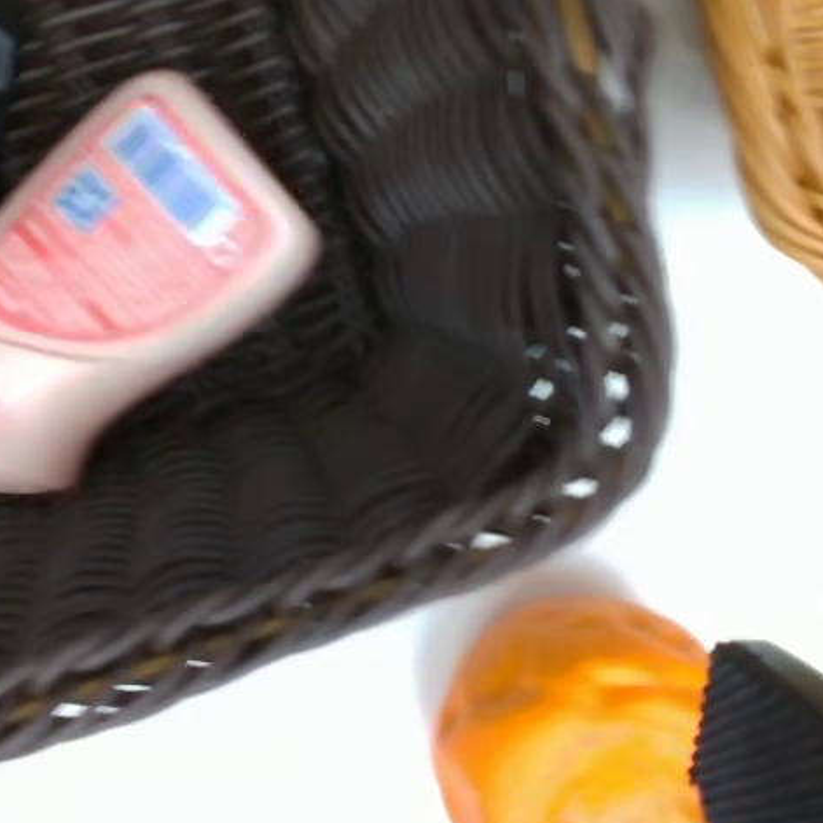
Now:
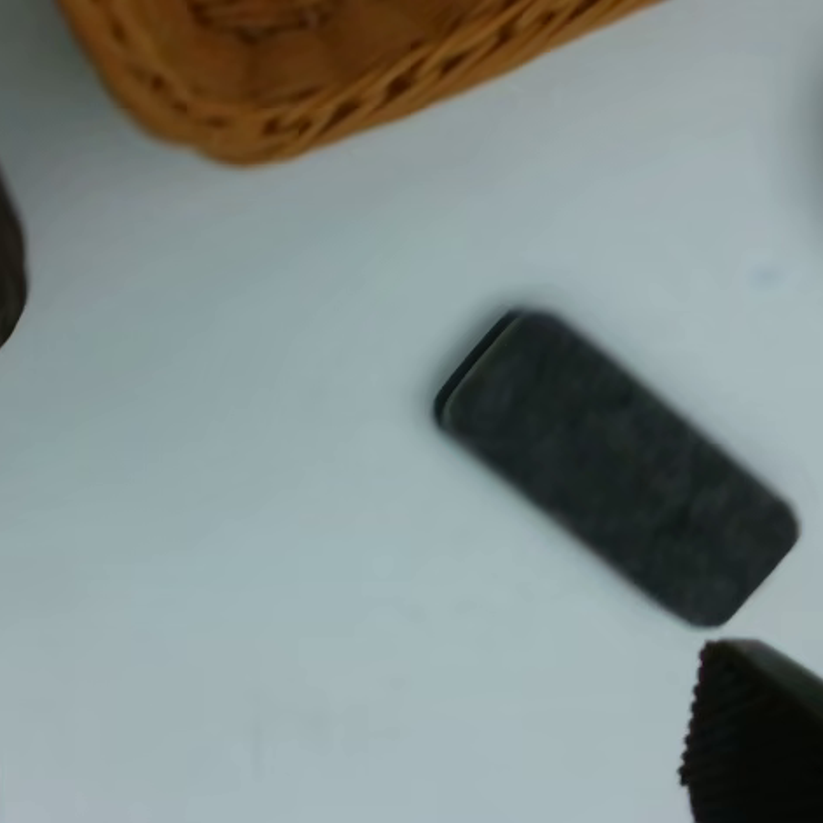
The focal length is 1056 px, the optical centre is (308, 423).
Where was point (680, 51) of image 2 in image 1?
out of view
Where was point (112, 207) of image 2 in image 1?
hidden
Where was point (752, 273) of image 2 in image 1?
out of view
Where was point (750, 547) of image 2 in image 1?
out of view
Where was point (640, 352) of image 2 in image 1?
out of view
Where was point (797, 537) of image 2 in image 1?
out of view
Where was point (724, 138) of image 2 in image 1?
out of view
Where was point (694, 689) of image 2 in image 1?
on the gripper
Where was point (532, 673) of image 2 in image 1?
out of view
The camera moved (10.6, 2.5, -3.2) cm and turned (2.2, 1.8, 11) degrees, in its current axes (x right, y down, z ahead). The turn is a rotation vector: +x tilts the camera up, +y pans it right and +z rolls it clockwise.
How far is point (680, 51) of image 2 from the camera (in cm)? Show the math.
Match in image 1: out of view, so can't triangulate
Depth by eye: about 32.6 cm
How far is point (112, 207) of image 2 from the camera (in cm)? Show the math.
Match in image 1: hidden, so can't triangulate
Depth by eye: about 30.2 cm
